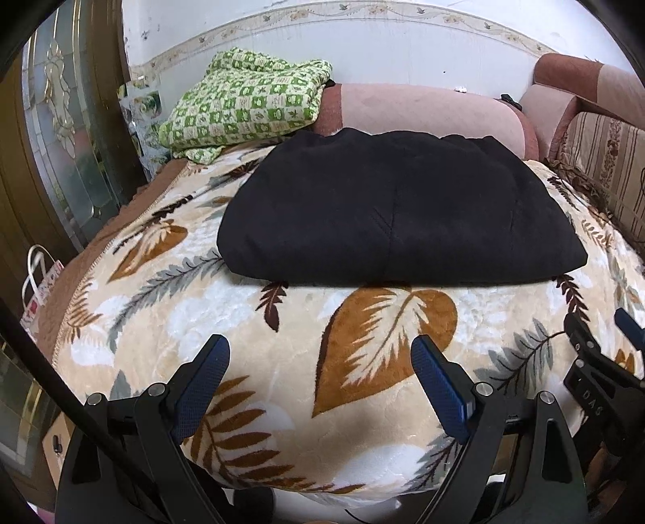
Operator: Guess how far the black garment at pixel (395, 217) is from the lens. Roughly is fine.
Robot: The z-distance from the camera to the black garment at pixel (395, 217) is 216 mm.
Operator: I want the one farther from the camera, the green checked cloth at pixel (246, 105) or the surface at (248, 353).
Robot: Of the two, the green checked cloth at pixel (246, 105) and the surface at (248, 353), the farther is the green checked cloth at pixel (246, 105).
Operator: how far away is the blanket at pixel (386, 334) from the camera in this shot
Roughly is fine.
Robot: Along the camera's viewing axis, the blanket at pixel (386, 334) is 203 mm out.
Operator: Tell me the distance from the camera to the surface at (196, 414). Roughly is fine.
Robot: Along the camera's viewing axis, the surface at (196, 414) is 70 mm out.
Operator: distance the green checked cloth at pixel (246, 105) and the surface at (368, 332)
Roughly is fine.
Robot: As the crow flies, the green checked cloth at pixel (246, 105) to the surface at (368, 332) is 628 mm.
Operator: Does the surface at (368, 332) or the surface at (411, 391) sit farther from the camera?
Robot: Looking at the surface at (368, 332) and the surface at (411, 391), the one further back is the surface at (368, 332).
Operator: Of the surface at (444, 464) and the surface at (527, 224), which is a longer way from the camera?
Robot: Measured from the camera, the farther of the surface at (444, 464) and the surface at (527, 224) is the surface at (527, 224).
